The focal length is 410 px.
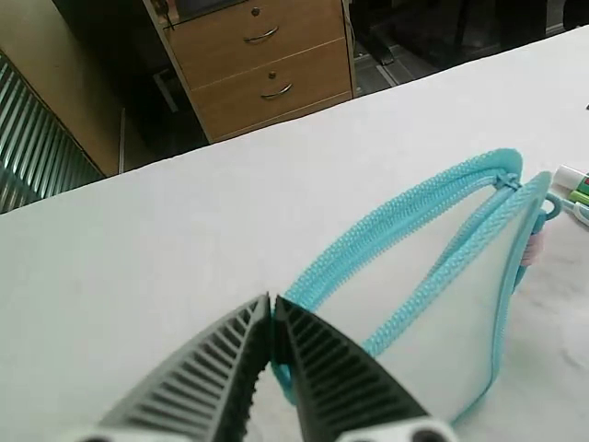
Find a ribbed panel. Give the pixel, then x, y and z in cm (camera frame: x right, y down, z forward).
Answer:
[37,148], at (-73.9, -21.1, 119.8)

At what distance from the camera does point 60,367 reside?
45.5 cm

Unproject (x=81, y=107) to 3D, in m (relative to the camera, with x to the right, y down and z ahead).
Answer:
(-0.811, -0.437, 1.589)

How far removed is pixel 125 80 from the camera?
2.467 metres

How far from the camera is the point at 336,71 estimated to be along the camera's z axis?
1678mm

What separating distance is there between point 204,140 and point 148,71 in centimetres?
59.7

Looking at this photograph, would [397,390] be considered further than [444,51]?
No

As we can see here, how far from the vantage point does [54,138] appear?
1321 millimetres

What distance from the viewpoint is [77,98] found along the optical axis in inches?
62.29

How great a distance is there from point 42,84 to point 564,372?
1.541 meters

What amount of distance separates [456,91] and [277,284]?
384mm

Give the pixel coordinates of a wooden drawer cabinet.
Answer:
[231, 71]

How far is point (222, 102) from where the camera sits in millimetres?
1660

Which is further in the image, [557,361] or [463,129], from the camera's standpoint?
[463,129]

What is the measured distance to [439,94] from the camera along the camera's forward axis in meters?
0.603

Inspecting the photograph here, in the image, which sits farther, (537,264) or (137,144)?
(137,144)

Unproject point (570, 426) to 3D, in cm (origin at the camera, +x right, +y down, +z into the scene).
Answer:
(20.6, 15.3, 30.9)

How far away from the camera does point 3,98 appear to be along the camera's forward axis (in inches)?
43.43

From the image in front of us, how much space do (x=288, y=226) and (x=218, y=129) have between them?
4.380ft
